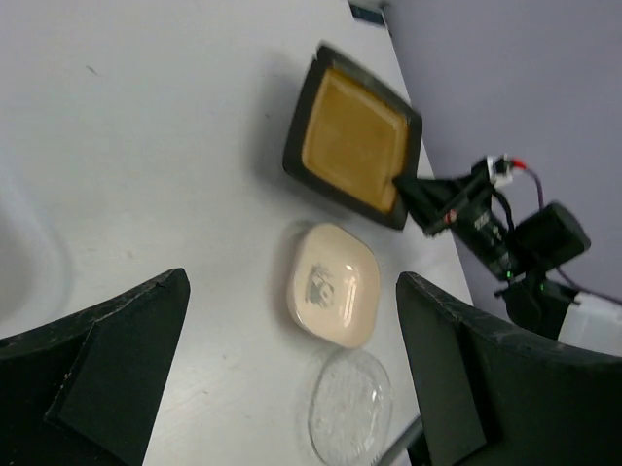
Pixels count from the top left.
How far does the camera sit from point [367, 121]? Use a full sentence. Point [367, 121] appears at a camera distance of 0.524 metres.
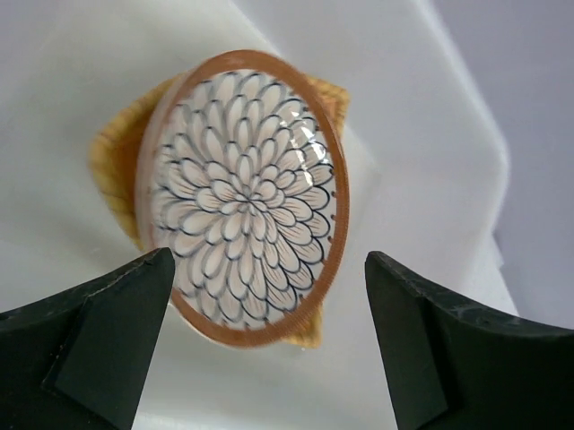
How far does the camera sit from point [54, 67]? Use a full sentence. Point [54, 67] appears at a camera distance of 0.220 metres.
